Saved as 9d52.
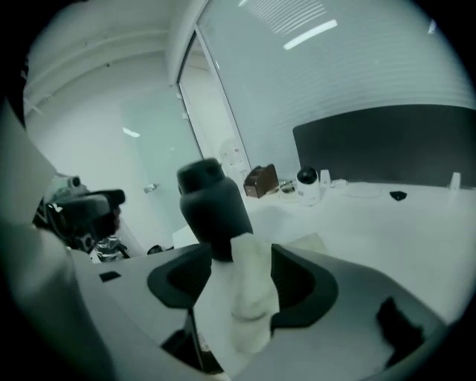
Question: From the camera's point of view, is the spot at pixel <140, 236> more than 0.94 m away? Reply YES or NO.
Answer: YES

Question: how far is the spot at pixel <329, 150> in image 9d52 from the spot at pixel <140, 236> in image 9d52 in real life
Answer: 2.219 m

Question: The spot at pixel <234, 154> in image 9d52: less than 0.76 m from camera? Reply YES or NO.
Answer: NO

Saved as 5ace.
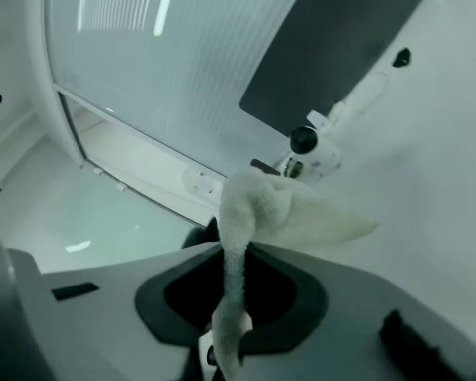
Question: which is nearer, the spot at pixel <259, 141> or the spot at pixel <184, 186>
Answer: The spot at pixel <259, 141>

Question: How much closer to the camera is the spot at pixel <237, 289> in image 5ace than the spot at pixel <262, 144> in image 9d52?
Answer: 0.531 m

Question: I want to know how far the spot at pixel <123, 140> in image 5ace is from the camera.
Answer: 1.695 m

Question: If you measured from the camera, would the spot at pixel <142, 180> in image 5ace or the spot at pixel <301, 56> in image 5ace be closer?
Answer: The spot at pixel <301, 56> in image 5ace

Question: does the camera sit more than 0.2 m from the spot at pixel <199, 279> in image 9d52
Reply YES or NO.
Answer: NO

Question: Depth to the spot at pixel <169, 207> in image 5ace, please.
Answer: 1.650 m

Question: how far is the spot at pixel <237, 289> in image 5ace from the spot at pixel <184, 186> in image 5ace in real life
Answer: 1.881 m

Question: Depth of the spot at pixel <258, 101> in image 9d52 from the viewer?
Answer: 0.520 m

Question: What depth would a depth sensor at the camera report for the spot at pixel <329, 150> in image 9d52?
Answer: 0.346 m

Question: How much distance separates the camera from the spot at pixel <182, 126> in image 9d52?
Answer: 1.398 m

